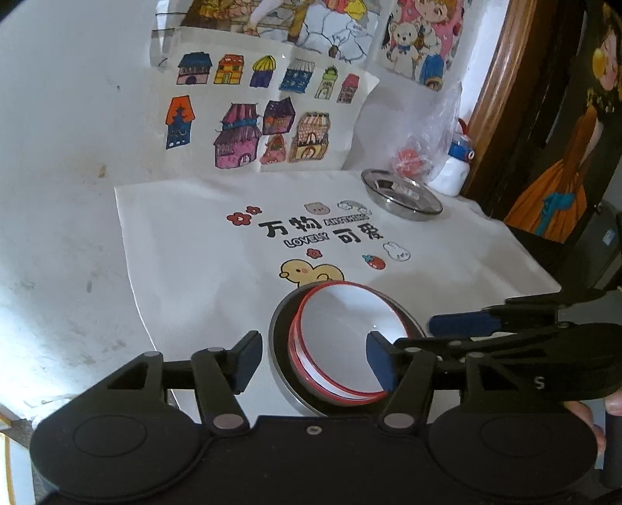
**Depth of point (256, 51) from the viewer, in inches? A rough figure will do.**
13 in

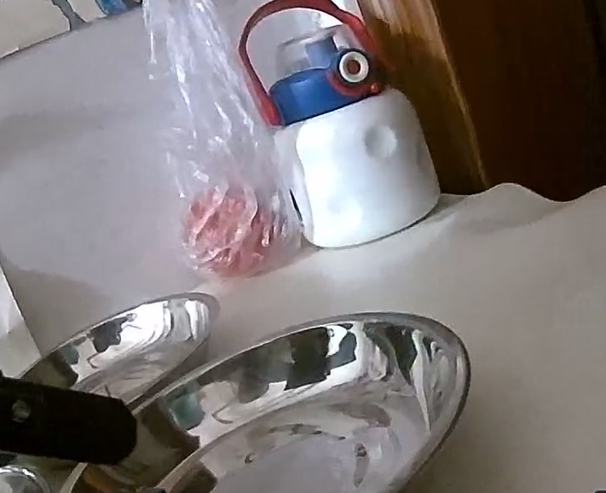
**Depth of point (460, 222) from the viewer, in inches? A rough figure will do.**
17 in

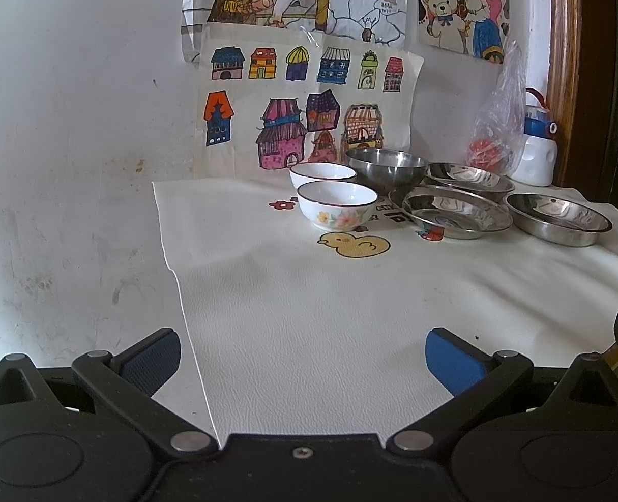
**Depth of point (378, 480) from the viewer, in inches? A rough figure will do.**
2 in

